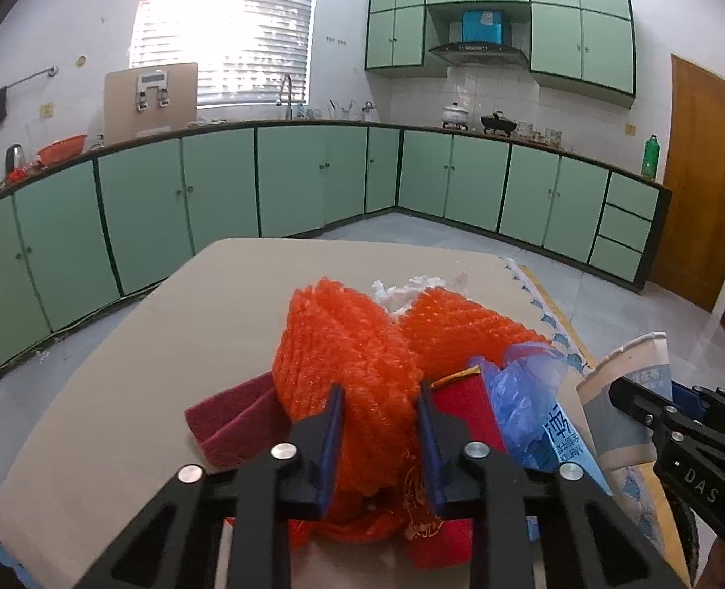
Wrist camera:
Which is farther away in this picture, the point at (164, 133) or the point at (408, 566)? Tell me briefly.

The point at (164, 133) lies farther out.

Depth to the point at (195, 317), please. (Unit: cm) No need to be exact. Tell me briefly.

Its depth is about 32 centimeters.

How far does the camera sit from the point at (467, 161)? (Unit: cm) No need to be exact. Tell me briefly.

Somewhere near 209 centimeters.

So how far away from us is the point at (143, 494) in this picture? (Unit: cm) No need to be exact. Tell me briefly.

That's 14 centimeters.

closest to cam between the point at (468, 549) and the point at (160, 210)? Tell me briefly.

The point at (468, 549) is closer.

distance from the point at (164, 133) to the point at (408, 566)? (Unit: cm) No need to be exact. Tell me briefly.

It's about 164 centimeters.

